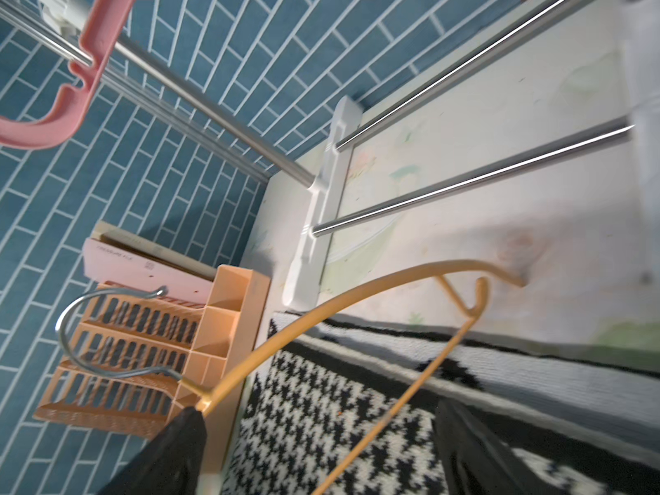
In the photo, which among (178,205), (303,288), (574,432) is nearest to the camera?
(574,432)

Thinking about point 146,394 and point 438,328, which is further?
point 146,394

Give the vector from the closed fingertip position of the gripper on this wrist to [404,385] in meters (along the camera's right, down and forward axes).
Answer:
(0.066, 0.053, 0.137)

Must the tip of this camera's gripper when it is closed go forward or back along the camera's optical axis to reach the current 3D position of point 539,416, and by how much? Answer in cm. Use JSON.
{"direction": "forward", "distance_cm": 7.1}

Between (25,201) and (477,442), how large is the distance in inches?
33.61

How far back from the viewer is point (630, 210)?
20.4 cm

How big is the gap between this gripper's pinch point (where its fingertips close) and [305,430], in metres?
0.242

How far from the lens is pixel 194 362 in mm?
486

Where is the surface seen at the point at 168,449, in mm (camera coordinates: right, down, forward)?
(-44, 51, 71)

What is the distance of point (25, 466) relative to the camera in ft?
1.686

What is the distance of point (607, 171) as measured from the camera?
22.3cm

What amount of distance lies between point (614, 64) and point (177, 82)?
0.438 meters

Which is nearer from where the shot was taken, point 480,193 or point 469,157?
point 480,193

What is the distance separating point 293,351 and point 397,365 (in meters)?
0.152

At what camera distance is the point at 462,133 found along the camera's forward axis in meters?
0.348

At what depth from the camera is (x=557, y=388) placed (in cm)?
17.5

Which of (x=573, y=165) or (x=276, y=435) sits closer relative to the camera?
(x=573, y=165)

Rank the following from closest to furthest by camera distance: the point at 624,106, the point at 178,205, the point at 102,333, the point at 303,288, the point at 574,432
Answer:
the point at 574,432 → the point at 624,106 → the point at 303,288 → the point at 102,333 → the point at 178,205

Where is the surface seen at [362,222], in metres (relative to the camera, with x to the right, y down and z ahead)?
(0.047, -0.033, 0.416)

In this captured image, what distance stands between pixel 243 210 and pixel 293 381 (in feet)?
2.101

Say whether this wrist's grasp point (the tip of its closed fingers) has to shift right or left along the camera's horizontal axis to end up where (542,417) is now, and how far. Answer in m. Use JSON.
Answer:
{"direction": "right", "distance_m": 0.126}

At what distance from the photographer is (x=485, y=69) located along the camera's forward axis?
364 mm

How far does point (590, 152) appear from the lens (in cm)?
23.1

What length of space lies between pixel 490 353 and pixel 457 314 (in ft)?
0.177

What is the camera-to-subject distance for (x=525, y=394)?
186mm

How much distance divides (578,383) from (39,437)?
887 millimetres

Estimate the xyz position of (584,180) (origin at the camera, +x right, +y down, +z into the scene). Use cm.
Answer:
(19.7, -4.9, 23.2)
